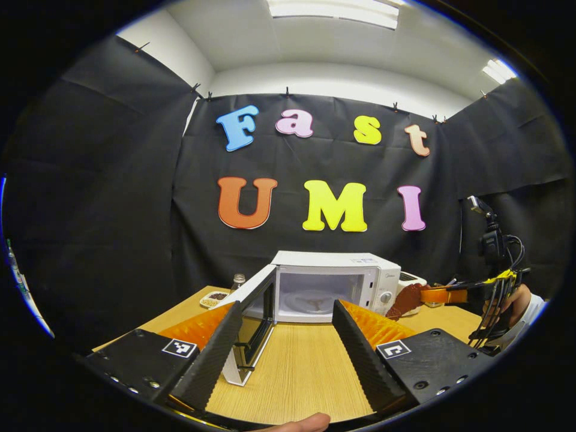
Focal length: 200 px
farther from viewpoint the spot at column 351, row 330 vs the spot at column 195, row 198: The spot at column 195, row 198.
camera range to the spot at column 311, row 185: 998 millimeters.
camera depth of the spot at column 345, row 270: 518 millimeters.
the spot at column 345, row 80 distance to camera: 1087 millimeters.
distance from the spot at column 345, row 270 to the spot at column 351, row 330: 454 millimeters.
